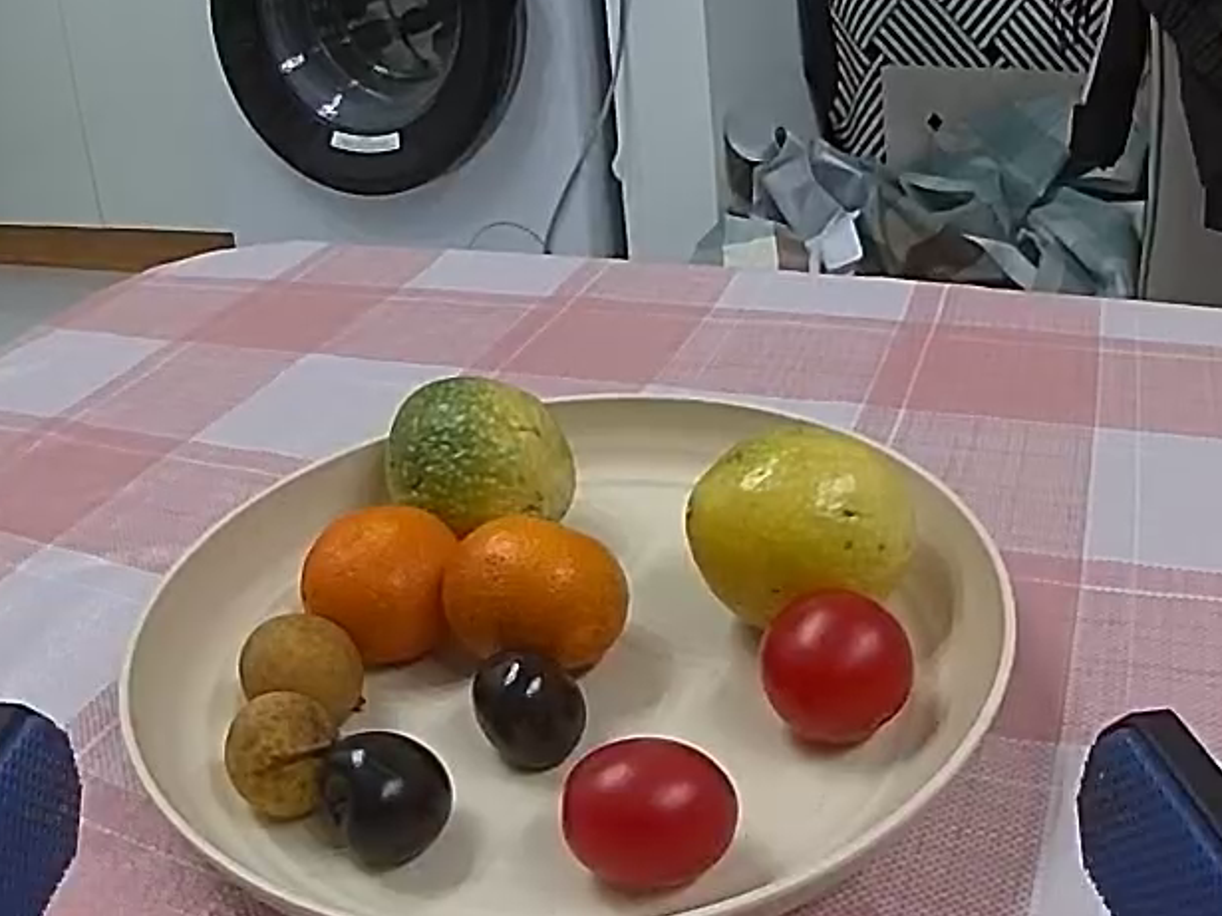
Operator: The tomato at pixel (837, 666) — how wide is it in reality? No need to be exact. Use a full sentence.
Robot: The tomato at pixel (837, 666) measures 3 centimetres across.
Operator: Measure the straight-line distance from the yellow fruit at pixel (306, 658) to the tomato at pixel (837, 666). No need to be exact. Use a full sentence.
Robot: The distance separating the yellow fruit at pixel (306, 658) and the tomato at pixel (837, 666) is roughly 10 centimetres.
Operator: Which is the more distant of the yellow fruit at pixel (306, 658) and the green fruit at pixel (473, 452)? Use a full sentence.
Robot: Comparing the green fruit at pixel (473, 452) and the yellow fruit at pixel (306, 658), the more distant object is the green fruit.
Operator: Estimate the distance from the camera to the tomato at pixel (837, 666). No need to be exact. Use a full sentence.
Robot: Looking through the camera, the tomato at pixel (837, 666) is about 23 centimetres away.
